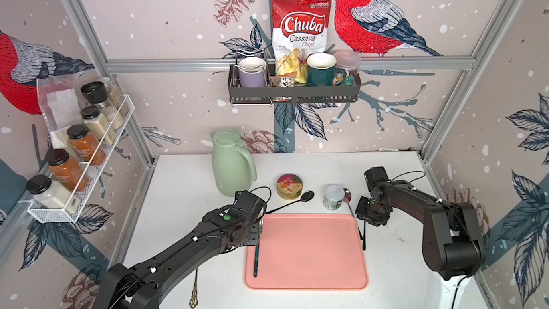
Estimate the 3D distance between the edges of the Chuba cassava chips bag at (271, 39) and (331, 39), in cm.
18.4
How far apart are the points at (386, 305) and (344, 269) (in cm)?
15.3
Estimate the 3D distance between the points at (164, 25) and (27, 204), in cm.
61.3
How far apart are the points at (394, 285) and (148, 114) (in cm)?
106.4
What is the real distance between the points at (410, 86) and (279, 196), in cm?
62.7
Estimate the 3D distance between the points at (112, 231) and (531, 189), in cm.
128.1
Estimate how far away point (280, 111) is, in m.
1.143
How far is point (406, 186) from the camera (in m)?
0.741
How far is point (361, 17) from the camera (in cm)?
87.9
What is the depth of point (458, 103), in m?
1.044
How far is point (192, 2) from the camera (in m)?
0.831
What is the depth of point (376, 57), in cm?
96.9
